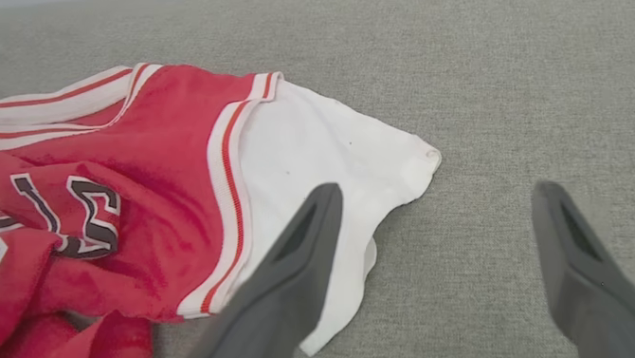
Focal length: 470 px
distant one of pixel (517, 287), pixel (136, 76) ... Pixel (136, 76).
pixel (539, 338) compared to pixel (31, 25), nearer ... Pixel (539, 338).
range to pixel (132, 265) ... 258 mm.
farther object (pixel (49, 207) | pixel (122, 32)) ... Pixel (122, 32).
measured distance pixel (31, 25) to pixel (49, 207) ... 266 mm.
